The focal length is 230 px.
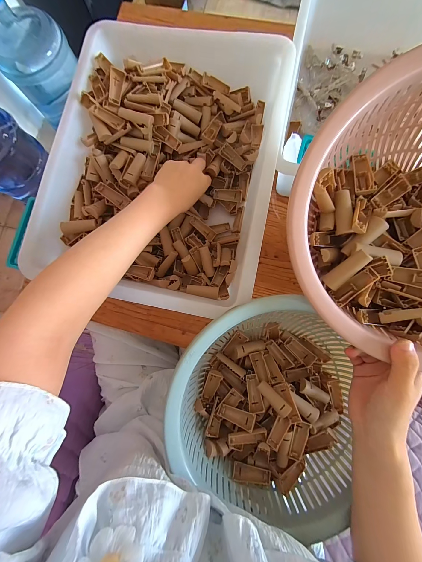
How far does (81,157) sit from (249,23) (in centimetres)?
46.6

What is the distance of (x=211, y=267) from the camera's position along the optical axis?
37.4cm

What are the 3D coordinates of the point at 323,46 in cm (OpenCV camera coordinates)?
(21.5, -44.8, 44.1)

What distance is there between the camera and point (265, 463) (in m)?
0.32

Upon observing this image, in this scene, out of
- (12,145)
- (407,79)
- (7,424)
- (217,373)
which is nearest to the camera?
(7,424)

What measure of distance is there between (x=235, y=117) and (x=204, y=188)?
162 millimetres

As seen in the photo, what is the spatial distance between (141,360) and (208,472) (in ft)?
0.71

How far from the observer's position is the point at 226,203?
1.386 ft

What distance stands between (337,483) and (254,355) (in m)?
0.19

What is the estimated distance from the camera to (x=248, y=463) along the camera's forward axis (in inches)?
12.63

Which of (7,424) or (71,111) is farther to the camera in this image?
(71,111)

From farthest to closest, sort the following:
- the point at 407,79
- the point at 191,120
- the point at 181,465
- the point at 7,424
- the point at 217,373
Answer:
the point at 191,120 > the point at 217,373 > the point at 181,465 > the point at 407,79 > the point at 7,424

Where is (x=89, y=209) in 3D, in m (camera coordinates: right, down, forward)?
(-0.177, -0.105, 0.338)

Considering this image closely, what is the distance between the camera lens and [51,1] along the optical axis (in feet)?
2.63

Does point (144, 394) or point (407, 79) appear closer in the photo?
point (407, 79)

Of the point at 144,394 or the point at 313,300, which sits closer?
the point at 313,300

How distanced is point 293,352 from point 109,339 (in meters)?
0.32

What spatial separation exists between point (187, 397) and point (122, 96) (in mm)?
448

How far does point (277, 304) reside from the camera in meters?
0.27

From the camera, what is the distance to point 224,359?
1.139 feet

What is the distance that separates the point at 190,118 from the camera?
0.39 meters

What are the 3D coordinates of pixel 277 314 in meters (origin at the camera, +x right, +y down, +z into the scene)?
(0.114, 0.057, 0.393)

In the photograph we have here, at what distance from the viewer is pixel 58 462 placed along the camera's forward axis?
39.0cm
